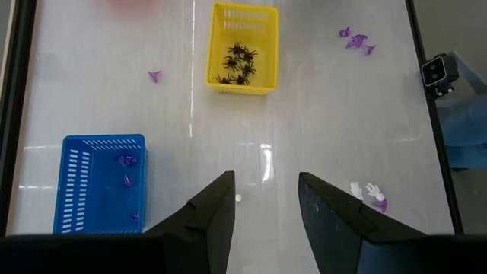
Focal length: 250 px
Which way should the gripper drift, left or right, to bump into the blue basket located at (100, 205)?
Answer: Left.
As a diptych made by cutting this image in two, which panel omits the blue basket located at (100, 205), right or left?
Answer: Right.
